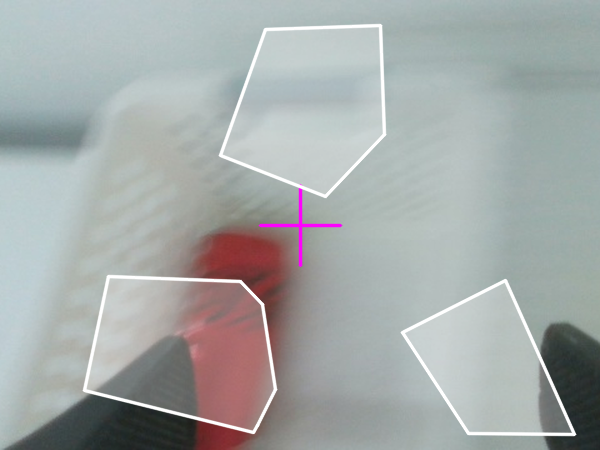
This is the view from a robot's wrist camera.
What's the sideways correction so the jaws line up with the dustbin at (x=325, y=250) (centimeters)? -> left 2.1
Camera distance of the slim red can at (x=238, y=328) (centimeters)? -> 34.5
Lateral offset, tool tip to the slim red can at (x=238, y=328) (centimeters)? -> left 7.3
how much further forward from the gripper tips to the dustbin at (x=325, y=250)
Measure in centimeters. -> 23.9
